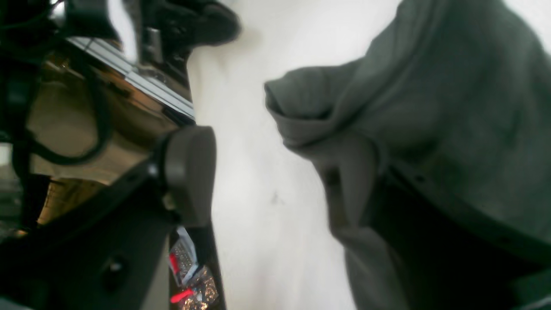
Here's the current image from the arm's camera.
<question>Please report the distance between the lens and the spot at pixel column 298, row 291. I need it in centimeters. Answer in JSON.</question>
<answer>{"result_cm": 20.4}</answer>
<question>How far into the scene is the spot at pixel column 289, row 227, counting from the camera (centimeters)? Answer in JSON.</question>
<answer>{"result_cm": 23.1}</answer>
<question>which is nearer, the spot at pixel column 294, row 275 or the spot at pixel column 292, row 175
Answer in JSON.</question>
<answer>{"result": "spot at pixel column 294, row 275"}</answer>
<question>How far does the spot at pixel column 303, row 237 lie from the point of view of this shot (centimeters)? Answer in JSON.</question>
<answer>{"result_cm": 21.9}</answer>
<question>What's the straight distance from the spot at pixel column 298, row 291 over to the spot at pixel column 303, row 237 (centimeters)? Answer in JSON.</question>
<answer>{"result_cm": 4.5}</answer>
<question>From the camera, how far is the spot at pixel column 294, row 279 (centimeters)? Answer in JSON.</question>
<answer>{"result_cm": 21.0}</answer>
